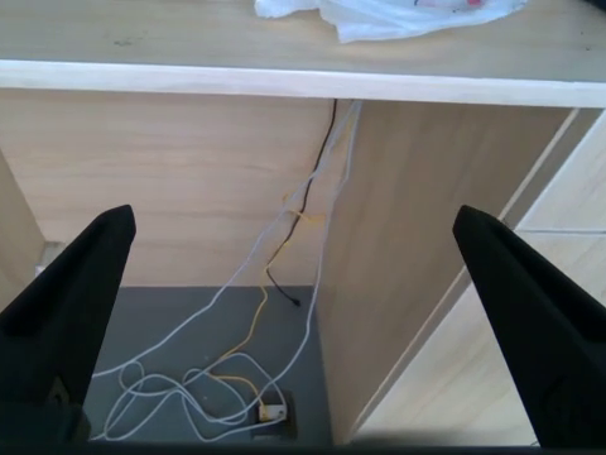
Determine the distance from the point at (374,288) to the point at (193,212).
A: 51cm B: 23cm C: 35cm
Answer: A
For the log: distance between the point at (586,108) and the point at (138,185)?
A: 52cm B: 87cm
Answer: B
Determine whether the point at (193,212) is positioned farther from the camera than the point at (586,108).
A: Yes B: No
Answer: A
